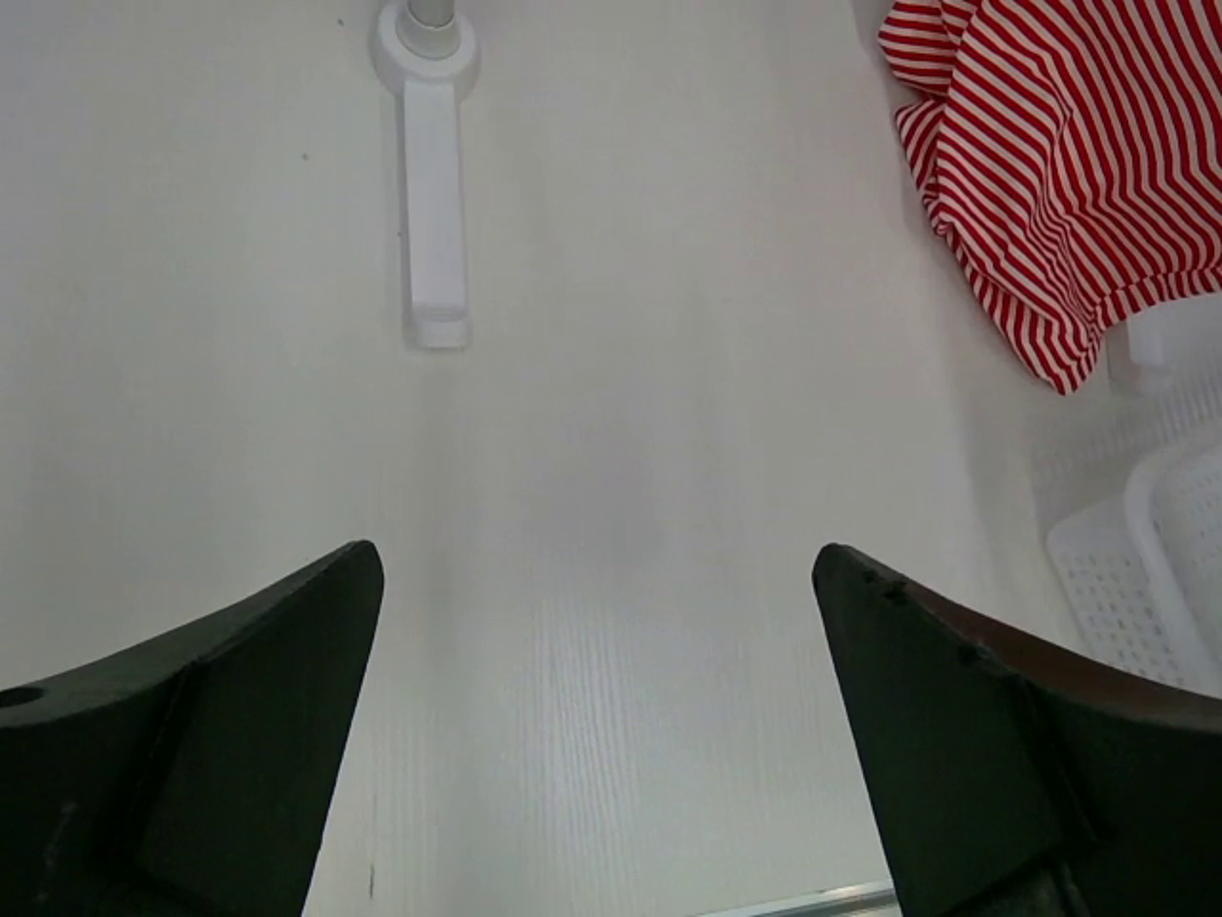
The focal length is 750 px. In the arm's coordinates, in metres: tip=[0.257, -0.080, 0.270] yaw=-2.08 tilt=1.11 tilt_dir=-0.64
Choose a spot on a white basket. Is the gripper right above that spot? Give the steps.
White basket: at (1138, 554)
Where the gripper would land: (477, 607)
Error right in the picture ≈ 0.337 m
Error up in the picture ≈ 0.032 m
Picture right, in the arm's axes = (cos(yaw), sin(yaw)) = (cos(-2.08), sin(-2.08)) = (-0.487, -0.873)
Picture up, in the arm's axes = (-sin(yaw), cos(yaw)) = (0.873, -0.487)
Move = error right × picture right + error up × picture up = 0.337 × (-0.487, -0.873) + 0.032 × (0.873, -0.487) = (-0.136, -0.310) m
New position = tip + move = (0.257, -0.080) + (-0.136, -0.310) = (0.121, -0.390) m
Length of the move = √((-0.136)² + (-0.310)²) = 0.339 m
Lined up (within 0.02 m)? 0.339 ≥ 0.02, so no
